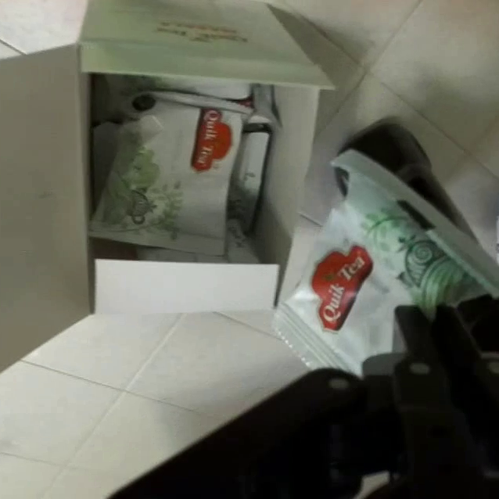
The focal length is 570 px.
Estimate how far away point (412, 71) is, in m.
0.39
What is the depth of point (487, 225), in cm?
48.8
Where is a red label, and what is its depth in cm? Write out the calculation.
Pixel: (214, 138)
Opposite edges: (208, 170), (219, 111)
Size in the image = √((219 − 208)² + (170 − 111)²) = 60 px
Real size ≈ 3.0 cm
Depth = focal length × real size ÷ size in the image = 570 × 3.0 ÷ 60 = 28.5 cm
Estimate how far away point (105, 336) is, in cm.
45.5
